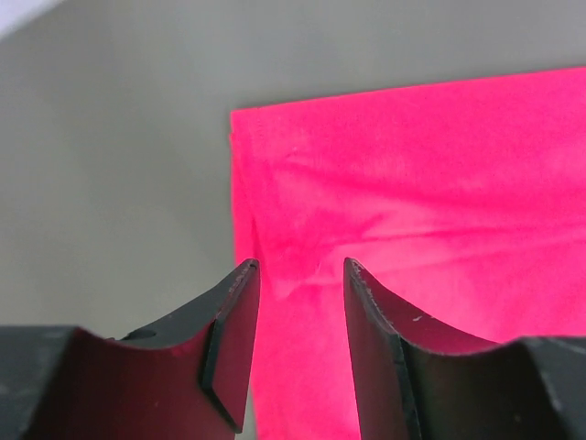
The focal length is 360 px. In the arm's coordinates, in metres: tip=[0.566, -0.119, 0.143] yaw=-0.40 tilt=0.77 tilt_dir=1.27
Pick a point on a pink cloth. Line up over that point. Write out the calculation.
Pink cloth: pixel (449, 185)
Spot straight below the gripper: (316, 232)
Offset right in the image ~ 0.092 m
Offset up in the image ~ 0.032 m
Image right, in the arm's axes = (cos(yaw), sin(yaw)) = (cos(-0.40), sin(-0.40)) = (0.921, -0.389)
Image up, in the arm's axes = (-sin(yaw), cos(yaw)) = (0.389, 0.921)
Move = offset right * image right + offset up * image up = 0.092 * (0.921, -0.389) + 0.032 * (0.389, 0.921) = (0.097, -0.006) m
Goal = tip + move = (0.566, -0.119) + (0.097, -0.006) = (0.663, -0.125) m
Length of the move = sqrt(0.097**2 + (-0.006)**2) = 0.097 m
Lined up to begin with (within 0.02 m)? 0.097 >= 0.02, so no
